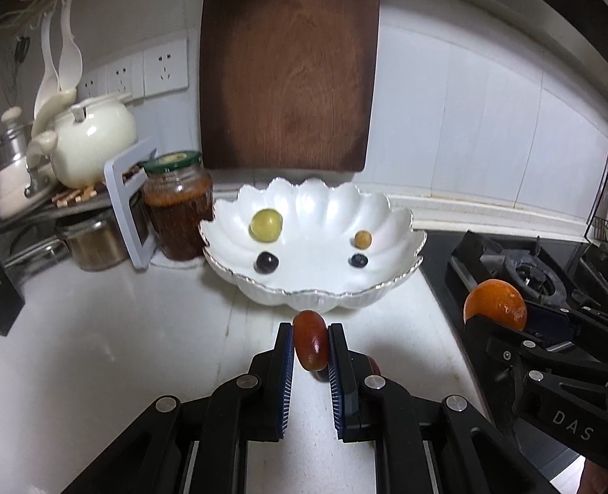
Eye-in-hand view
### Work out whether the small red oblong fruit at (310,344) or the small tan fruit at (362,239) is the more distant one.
the small tan fruit

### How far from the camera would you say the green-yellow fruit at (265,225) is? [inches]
about 14.7 inches

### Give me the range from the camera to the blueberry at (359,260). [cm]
about 34.5 centimeters

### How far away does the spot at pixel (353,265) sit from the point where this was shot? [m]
about 0.350 meters

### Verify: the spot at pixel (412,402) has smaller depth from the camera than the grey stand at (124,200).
yes

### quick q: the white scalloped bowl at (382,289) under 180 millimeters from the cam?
no

